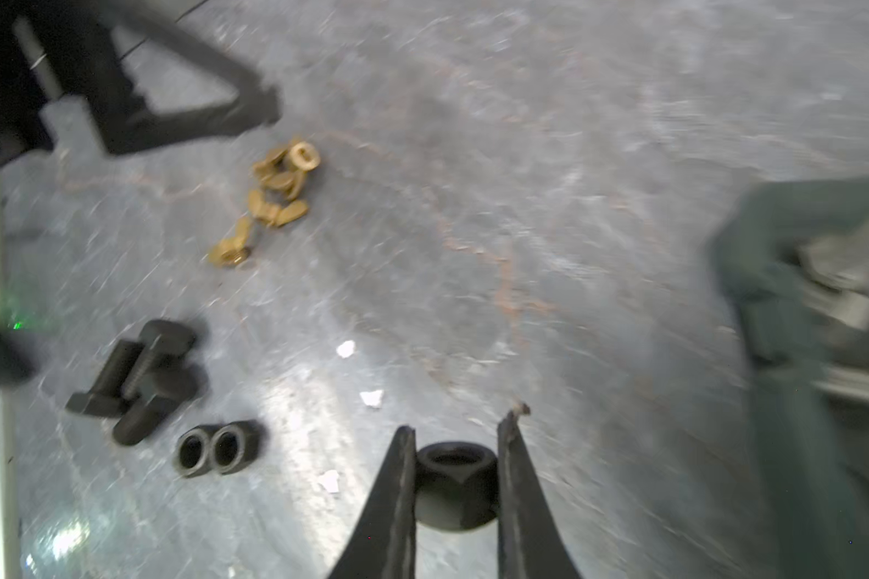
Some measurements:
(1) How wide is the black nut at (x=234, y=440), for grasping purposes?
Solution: 0.025 m
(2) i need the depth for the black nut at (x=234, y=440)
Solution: 0.203 m
